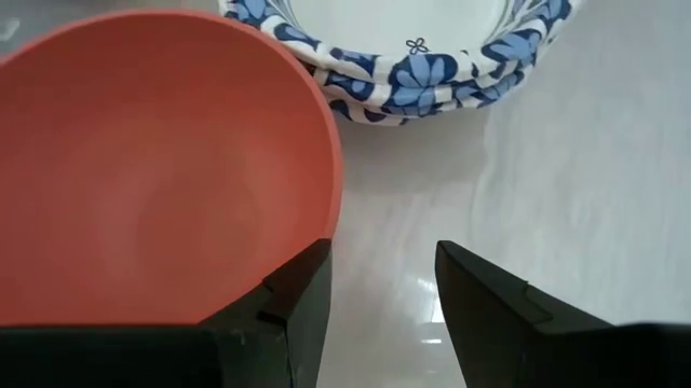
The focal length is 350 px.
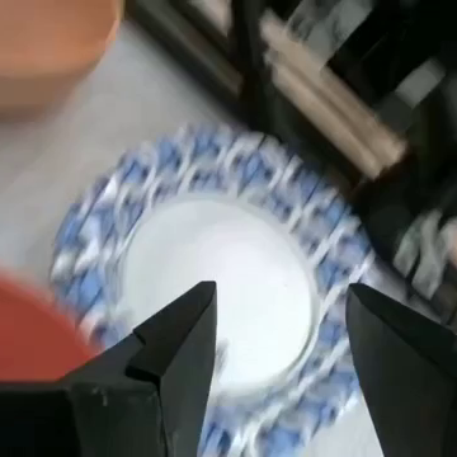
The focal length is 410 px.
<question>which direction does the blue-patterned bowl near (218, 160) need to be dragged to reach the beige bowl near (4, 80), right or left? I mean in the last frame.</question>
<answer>left</answer>
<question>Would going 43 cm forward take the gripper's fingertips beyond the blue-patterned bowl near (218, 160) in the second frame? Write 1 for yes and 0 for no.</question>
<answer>1</answer>
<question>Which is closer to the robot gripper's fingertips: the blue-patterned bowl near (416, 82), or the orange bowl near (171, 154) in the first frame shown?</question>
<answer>blue-patterned bowl</answer>
